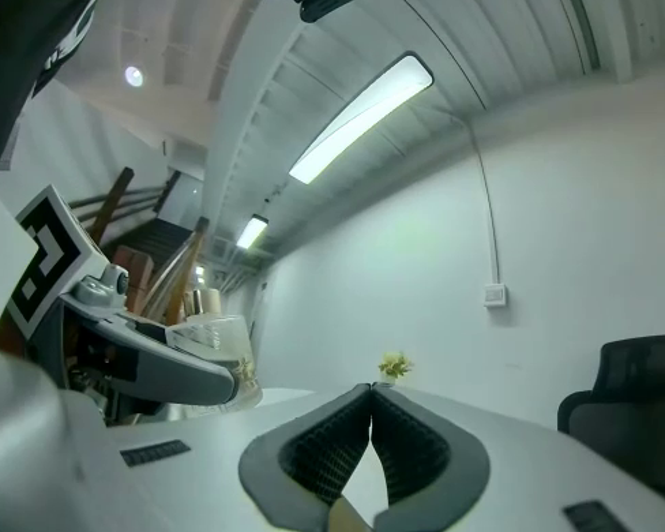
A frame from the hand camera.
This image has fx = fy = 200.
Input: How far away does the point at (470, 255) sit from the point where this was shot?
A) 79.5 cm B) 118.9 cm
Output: A
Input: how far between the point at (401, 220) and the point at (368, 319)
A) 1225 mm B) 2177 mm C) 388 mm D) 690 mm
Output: D
